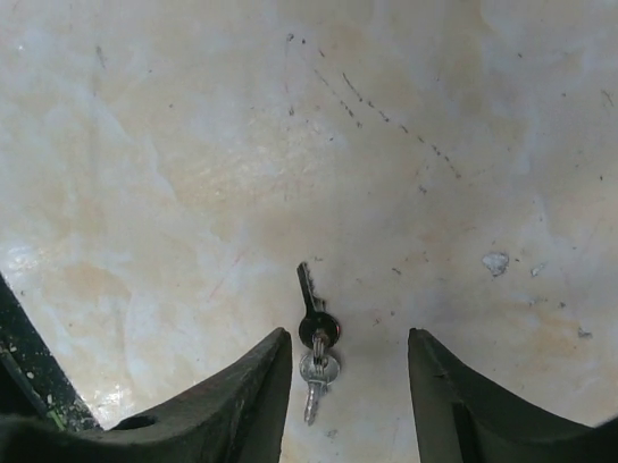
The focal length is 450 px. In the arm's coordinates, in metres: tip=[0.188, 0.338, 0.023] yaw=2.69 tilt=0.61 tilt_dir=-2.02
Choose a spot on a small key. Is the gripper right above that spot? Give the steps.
Small key: pixel (319, 322)
Spot straight below the gripper: (352, 324)
Gap right in the image ~ -0.012 m
Gap up in the image ~ 0.001 m
Image right, in the arm's axes = (cos(yaw), sin(yaw)) = (cos(2.69), sin(2.69)) = (-0.900, 0.436)
Image up, in the arm's axes = (-sin(yaw), cos(yaw)) = (-0.436, -0.900)
Move = gap right * image right + gap up * image up = -0.012 * (-0.900, 0.436) + 0.001 * (-0.436, -0.900) = (0.010, -0.006) m
New position = tip + move = (0.188, 0.338) + (0.010, -0.006) = (0.198, 0.332) m
Distance to move = sqrt(0.010**2 + (-0.006)**2) = 0.012 m
Lined up (within 0.02 m)? 0.012 < 0.02, so yes
